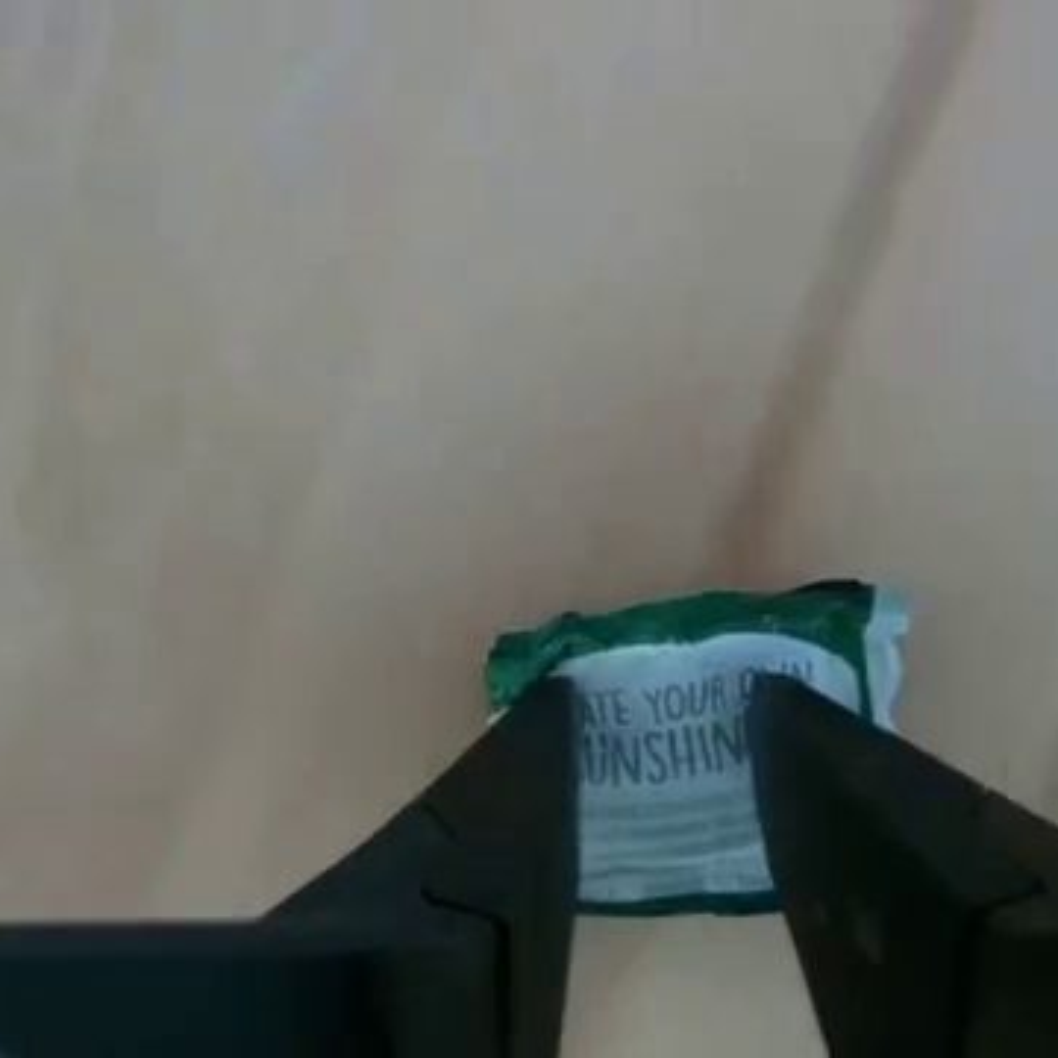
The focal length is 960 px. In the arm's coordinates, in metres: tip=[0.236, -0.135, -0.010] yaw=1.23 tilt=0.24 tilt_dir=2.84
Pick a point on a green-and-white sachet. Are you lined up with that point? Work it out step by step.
Green-and-white sachet: pixel (695, 747)
Spot straight below the gripper: (657, 704)
Error right in the image ~ 0.004 m
Error up in the image ~ -0.004 m
Image right, in the arm's axes = (cos(yaw), sin(yaw)) = (cos(1.23), sin(1.23)) = (0.334, 0.942)
Image up, in the arm's axes = (-sin(yaw), cos(yaw)) = (-0.942, 0.334)
Move = error right * image right + error up * image up = 0.004 * (0.334, 0.942) + (-0.004) * (-0.942, 0.334) = (0.005, 0.002) m
Goal = tip + move = (0.236, -0.135) + (0.005, 0.002) = (0.241, -0.133) m
Length of the move = sqrt(0.005**2 + 0.002**2) = 0.005 m
Lined up (within 0.02 m)? 0.005 < 0.02, so yes
